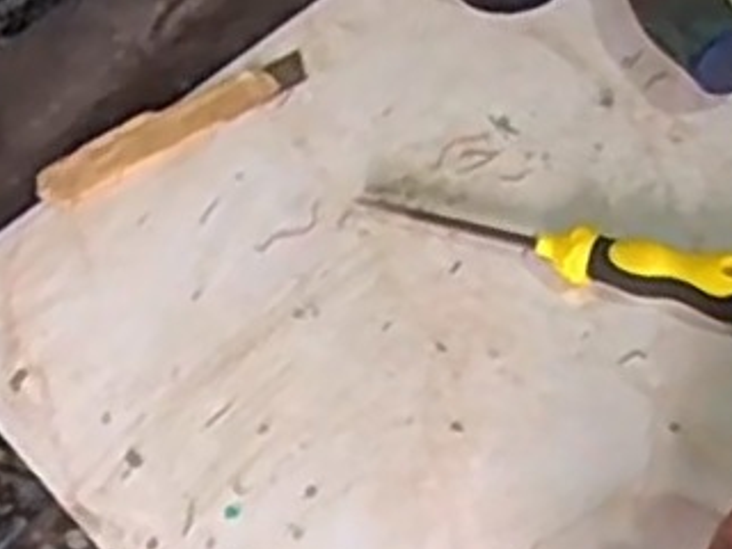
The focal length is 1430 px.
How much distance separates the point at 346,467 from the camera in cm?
45.0

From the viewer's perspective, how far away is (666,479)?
0.42m

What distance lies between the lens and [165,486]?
462 mm

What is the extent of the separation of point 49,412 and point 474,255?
149 mm

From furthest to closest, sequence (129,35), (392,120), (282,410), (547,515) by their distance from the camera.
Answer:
(129,35) > (392,120) > (282,410) > (547,515)

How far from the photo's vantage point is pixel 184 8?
2.007 feet

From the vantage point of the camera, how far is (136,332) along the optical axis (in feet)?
1.64

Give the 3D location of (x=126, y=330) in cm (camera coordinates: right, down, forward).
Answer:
(-7.9, 1.9, 50.3)

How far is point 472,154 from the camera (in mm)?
513

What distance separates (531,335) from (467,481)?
0.184ft

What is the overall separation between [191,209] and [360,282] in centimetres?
7.4

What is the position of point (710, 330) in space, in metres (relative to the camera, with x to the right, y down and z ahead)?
(0.109, 0.018, 0.443)

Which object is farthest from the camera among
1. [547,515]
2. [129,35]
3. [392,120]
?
[129,35]

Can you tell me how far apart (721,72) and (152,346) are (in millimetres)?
215

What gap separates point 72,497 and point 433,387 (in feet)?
0.39

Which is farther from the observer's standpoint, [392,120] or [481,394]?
[392,120]

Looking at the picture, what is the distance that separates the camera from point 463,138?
51.9 cm

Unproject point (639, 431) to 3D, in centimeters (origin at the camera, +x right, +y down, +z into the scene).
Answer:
(8.3, 4.8, 43.0)

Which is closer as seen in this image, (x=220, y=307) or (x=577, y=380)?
(x=577, y=380)

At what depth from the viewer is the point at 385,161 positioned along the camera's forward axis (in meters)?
0.52

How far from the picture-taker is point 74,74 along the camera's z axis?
23.84 inches

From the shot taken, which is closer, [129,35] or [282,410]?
[282,410]

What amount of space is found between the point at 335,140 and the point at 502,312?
104 mm
